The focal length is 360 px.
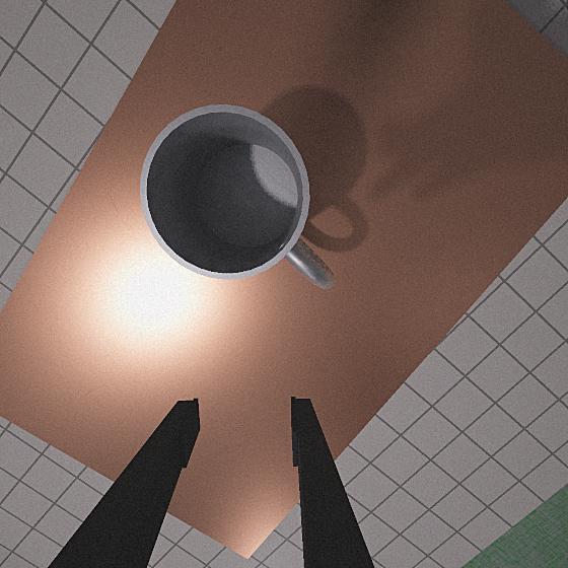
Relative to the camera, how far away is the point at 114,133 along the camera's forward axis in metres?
0.250

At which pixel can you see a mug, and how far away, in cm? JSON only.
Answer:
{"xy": [229, 196], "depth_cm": 25.5}

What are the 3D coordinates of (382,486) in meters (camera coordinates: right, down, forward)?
(0.086, 0.177, 0.316)

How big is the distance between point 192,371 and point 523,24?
0.334 meters

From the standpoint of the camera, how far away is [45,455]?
0.313 metres

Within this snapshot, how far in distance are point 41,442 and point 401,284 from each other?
32.8 cm

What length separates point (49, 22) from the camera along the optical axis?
9.31 inches

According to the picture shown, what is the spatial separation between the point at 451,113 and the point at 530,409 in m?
0.242

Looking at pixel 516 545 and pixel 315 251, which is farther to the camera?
pixel 516 545

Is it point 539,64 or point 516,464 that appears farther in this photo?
point 516,464

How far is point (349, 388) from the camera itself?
293 mm

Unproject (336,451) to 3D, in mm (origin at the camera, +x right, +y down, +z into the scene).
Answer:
(44, 142, 307)

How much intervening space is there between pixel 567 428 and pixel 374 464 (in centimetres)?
16.2

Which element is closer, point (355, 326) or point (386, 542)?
point (355, 326)

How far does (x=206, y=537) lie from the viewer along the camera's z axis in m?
0.331

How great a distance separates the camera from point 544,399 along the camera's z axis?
0.295 m

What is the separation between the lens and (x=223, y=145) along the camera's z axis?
23.5cm

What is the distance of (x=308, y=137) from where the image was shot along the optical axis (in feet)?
0.819
